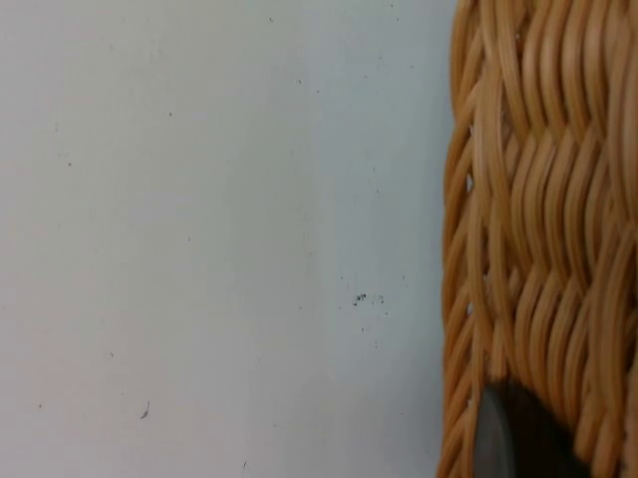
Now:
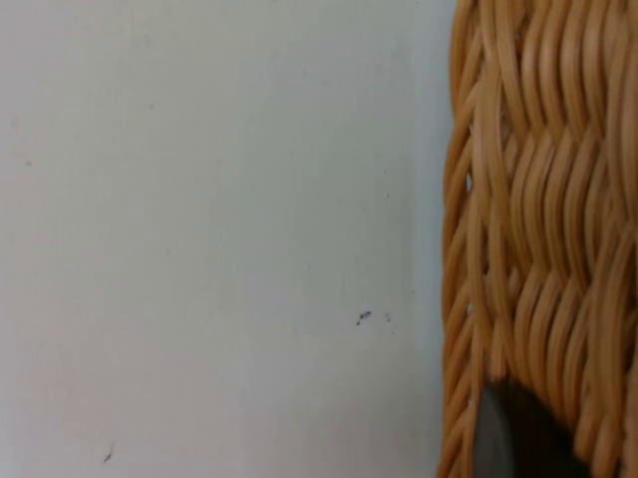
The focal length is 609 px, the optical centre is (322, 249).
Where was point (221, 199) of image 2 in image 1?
[226, 180]
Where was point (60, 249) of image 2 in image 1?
[91, 221]
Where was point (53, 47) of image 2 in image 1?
[83, 48]
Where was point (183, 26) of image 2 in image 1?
[192, 30]
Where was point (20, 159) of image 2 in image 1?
[57, 144]
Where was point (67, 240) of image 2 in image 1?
[96, 213]
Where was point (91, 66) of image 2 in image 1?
[115, 64]
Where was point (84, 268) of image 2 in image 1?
[111, 238]
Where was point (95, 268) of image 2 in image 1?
[120, 238]
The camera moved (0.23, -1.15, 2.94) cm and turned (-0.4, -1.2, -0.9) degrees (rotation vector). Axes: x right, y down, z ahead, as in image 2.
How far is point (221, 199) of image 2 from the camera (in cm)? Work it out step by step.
In image 1: (226, 180)
Lens distortion: small
With the camera's turn undone = (226, 180) rotated by (0.4, 1.2, 0.9) degrees = (240, 175)
Parallax in y = 175 − 199 = -24 px
Pixels from centre = 175 − 249 = -74 px
Depth = (focal length × move down − pixels from centre × move ahead) ÷ parallax = (609 × (-1.15) − (-74) × 2.94) ÷ (-24) = (-700.35 − (-217.56)) ÷ (-24) = -482.79 ÷ (-24) = 20.1 cm
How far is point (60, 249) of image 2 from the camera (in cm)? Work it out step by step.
In image 1: (91, 221)
Lens distortion: small
With the camera's turn undone = (91, 221) rotated by (0.4, 1.2, 0.9) degrees = (106, 213)
Parallax in x = 106 − 60 = 46 px
Pixels from centre = 106 − 322 = -216 px
Depth = (focal length × move right − pixels from centre × move ahead) ÷ parallax = (609 × 0.23 − (-216) × 2.94) ÷ 46 = (140.07 − (-635.04)) ÷ 46 = 775.11 ÷ 46 = 16.9 cm
